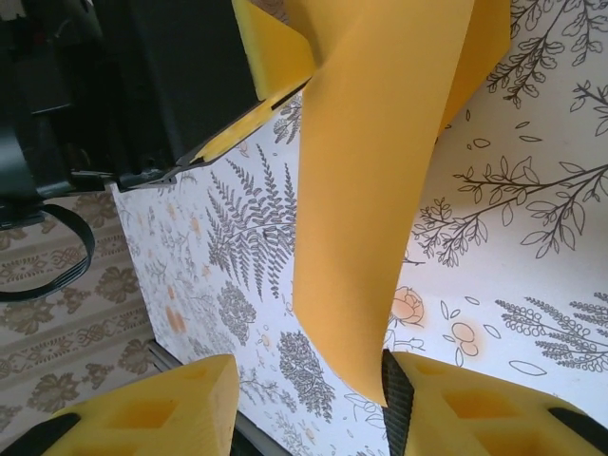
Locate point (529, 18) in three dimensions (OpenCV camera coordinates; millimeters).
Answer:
(59, -55, 97)

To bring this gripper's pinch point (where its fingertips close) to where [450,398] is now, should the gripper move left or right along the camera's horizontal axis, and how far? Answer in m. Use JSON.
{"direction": "right", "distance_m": 0.026}

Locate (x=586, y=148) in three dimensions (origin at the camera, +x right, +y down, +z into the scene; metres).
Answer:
(0.072, -0.020, 0.095)

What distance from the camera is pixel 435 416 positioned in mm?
60

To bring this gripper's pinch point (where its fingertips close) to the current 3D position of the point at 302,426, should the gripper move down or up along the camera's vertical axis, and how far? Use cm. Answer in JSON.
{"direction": "down", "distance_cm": 10.9}

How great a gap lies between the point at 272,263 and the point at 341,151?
0.355ft

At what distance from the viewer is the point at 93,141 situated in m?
0.122

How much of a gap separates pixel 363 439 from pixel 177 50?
0.214 meters

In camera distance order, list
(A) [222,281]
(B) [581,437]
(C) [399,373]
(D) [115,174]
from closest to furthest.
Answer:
(B) [581,437] < (C) [399,373] < (D) [115,174] < (A) [222,281]

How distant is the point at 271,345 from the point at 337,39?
8.26 inches

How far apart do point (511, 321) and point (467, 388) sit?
65 mm

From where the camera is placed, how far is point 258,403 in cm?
32.6

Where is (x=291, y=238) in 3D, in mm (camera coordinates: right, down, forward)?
(-9, 7, 216)

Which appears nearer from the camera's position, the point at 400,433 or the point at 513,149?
the point at 400,433

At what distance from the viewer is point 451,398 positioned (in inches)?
2.75

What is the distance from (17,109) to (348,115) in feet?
0.355

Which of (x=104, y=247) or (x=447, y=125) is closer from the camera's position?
(x=447, y=125)

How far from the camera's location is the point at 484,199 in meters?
0.119

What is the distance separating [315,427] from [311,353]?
0.061 meters

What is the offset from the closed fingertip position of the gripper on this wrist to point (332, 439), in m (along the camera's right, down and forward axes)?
(0.016, 0.102, 0.146)

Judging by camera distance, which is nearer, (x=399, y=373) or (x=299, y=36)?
(x=399, y=373)

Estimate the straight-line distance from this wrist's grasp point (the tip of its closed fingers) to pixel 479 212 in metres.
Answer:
0.075

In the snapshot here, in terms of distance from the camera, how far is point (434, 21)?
0.369 ft

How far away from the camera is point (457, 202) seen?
0.127 metres

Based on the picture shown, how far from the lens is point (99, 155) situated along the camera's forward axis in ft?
0.407

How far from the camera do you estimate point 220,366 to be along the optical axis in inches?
3.17

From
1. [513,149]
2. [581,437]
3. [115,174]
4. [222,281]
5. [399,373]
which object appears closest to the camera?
[581,437]
